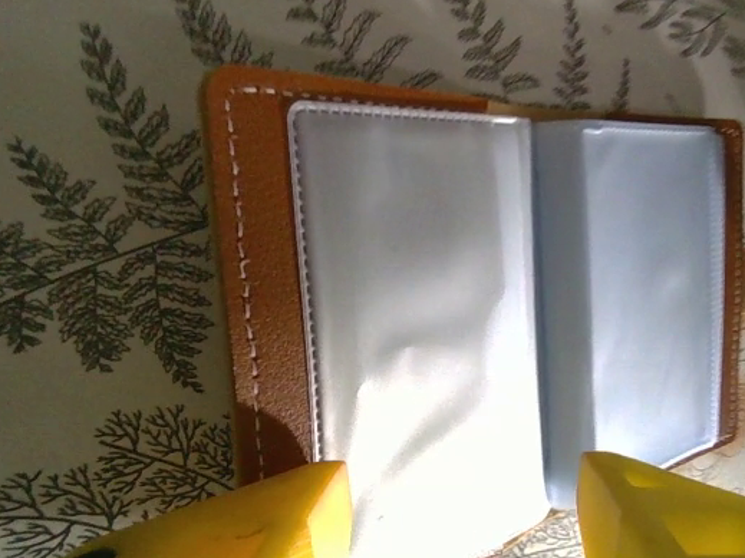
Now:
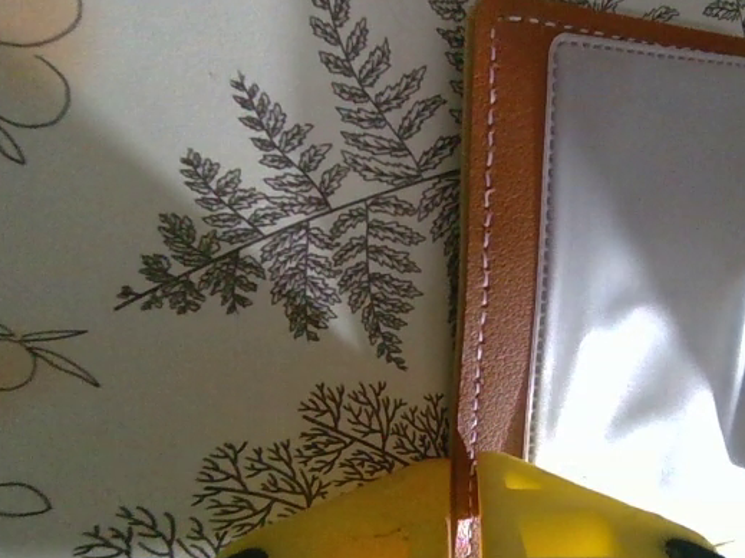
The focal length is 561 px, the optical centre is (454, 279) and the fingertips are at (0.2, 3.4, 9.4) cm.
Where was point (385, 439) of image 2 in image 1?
[186, 457]
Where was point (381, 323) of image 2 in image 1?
[174, 352]
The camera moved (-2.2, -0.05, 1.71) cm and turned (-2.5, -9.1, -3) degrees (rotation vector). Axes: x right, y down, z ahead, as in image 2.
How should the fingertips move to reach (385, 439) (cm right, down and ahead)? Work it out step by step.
Match in image 1: (186, 457)
Lens distortion: small
With the camera's turn undone = (186, 457) rotated by (2.5, 9.1, 3) degrees = (283, 410)
Disparity in x = 283 - 385 = -102 px
Pixels from centre = 283 - 454 = -171 px
Depth = (focal length × move right - pixels from centre × move ahead) / disparity = (561 × (-2.2) - (-171) × 1.71) / (-102) = (-1234.2 - (-292.41)) / (-102) = -941.79 / (-102) = 9.2 cm
Right of the camera = (x - centre x) × depth / focal length = (385 - 454) × 9.2 / 561 = -1.1 cm
Down from the camera = (y - centre y) × depth / focal length = (439 - 279) × 9.2 / 561 = 2.6 cm
From the fingertips = (right, down, depth) - fingertips = (-1.1, 2.6, 9.2) - (0.2, 3.4, 9.4) = (-1.3, -0.8, -0.2) cm
Would closing now pinch that exact spot? yes
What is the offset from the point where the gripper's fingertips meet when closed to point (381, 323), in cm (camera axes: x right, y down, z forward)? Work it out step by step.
Match in image 1: (174, 352)
Lens distortion: small
With the camera's turn undone = (174, 352) rotated by (2.5, 9.1, 3) degrees = (276, 312)
Disparity in x = 276 - 381 = -105 px
Pixels from centre = 276 - 454 = -178 px
Depth = (focal length × move right - pixels from centre × move ahead) / disparity = (561 × (-2.2) - (-178) × 1.71) / (-105) = (-1234.2 - (-304.38)) / (-105) = -929.82 / (-105) = 8.9 cm
Right of the camera = (x - centre x) × depth / focal length = (381 - 454) × 8.9 / 561 = -1.2 cm
Down from the camera = (y - centre y) × depth / focal length = (323 - 279) × 8.9 / 561 = 0.7 cm
From the fingertips = (right, down, depth) - fingertips = (-1.2, 0.7, 8.9) - (0.2, 3.4, 9.4) = (-1.4, -2.7, -0.5) cm
Would closing now pinch that exact spot? no
